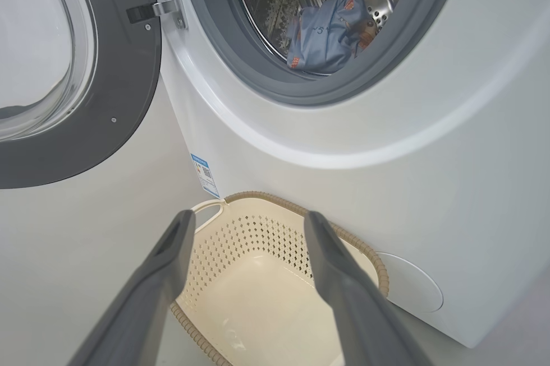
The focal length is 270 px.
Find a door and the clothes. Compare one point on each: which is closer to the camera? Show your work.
Door: pixel (51, 140), depth ≈ 41.5 cm
Clothes: pixel (326, 35), depth ≈ 34.8 cm
Comparison: 34.8 < 41.5
Closer: clothes
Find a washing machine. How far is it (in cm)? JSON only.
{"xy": [388, 168], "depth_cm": 26.6}
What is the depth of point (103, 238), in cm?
63.9
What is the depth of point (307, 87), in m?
0.31
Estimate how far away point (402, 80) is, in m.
0.23
